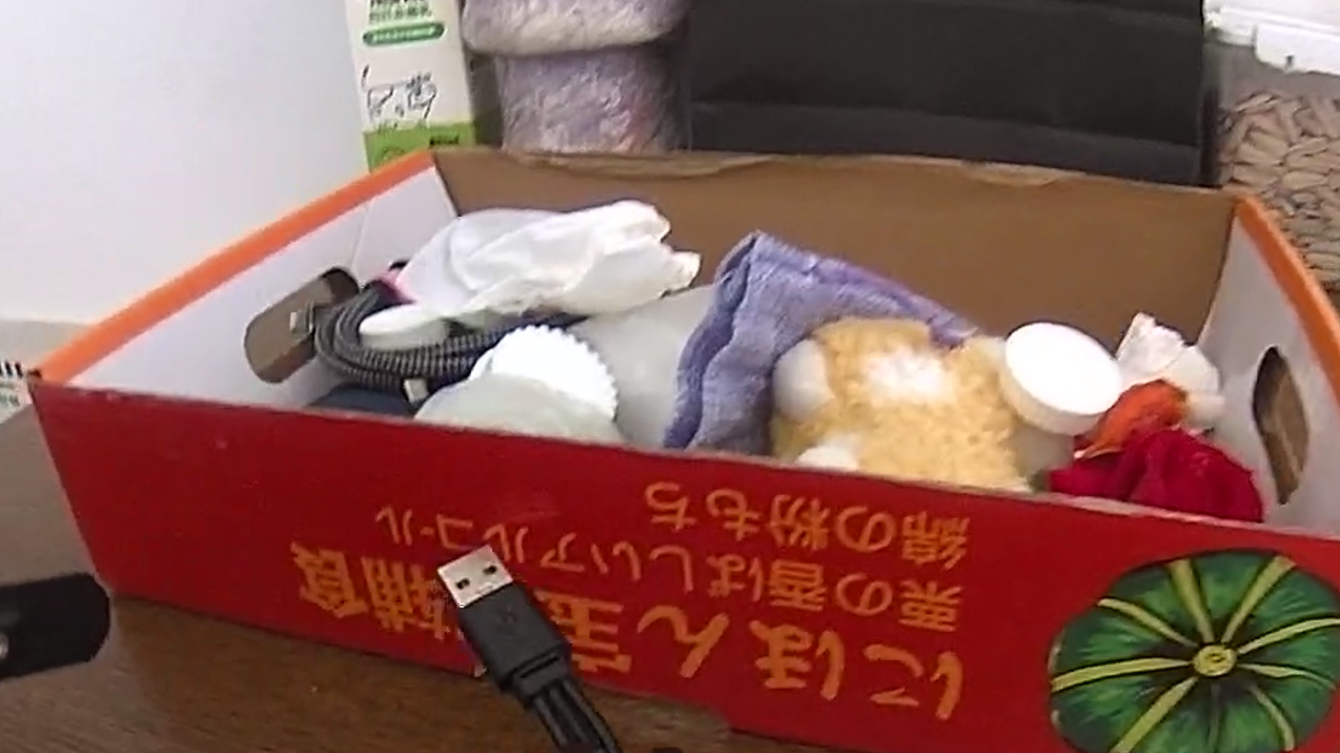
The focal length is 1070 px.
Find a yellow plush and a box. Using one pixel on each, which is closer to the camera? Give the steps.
Yellow plush: pixel (868, 395), depth: about 23.8 cm
Box: pixel (1105, 646), depth: about 17.7 cm
Depths: 17.7 < 23.8
Closer: box
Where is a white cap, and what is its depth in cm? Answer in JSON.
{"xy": [1065, 375], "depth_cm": 23.7}
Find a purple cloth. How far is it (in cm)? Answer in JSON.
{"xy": [779, 291], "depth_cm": 24.3}
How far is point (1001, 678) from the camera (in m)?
0.190
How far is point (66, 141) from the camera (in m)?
0.861
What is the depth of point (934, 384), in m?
0.237
